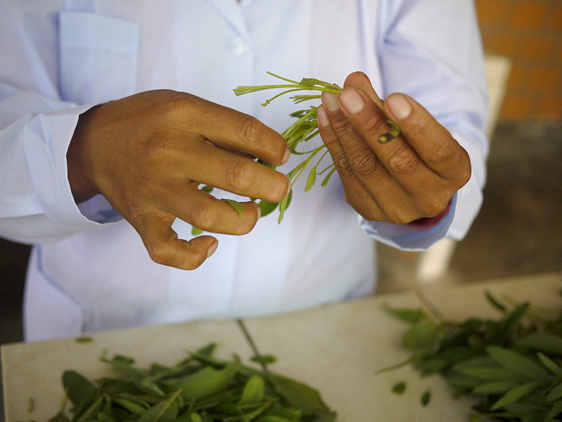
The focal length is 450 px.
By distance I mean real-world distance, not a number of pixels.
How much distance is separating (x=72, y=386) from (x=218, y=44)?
466 mm

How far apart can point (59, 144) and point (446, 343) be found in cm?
57

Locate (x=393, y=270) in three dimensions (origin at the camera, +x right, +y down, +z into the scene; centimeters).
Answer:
(55, 29, 223)

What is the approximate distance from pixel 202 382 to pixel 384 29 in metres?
0.56

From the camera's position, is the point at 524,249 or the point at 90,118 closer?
the point at 90,118

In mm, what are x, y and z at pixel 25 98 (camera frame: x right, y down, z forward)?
(-294, -130, 524)

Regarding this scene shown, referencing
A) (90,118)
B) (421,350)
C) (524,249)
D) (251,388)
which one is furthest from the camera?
(524,249)

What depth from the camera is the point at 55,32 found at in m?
0.61

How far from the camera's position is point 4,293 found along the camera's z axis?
174 cm

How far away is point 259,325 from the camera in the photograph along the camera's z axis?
71 cm

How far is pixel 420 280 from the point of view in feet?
7.07

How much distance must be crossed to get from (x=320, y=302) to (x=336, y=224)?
146mm

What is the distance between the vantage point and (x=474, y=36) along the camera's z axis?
723 mm

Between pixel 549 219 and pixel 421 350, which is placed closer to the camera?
pixel 421 350

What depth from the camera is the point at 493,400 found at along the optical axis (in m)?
0.57

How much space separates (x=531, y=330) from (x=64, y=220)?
0.67 meters

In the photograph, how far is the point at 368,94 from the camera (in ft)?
1.34

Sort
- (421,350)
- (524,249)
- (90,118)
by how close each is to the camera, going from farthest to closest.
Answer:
(524,249) > (421,350) > (90,118)

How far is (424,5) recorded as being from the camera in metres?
0.67

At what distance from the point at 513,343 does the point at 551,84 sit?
3206mm

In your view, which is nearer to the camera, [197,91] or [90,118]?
[90,118]

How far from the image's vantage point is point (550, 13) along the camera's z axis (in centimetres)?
299

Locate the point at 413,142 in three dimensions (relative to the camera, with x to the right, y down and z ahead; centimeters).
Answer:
(11, -6, 37)
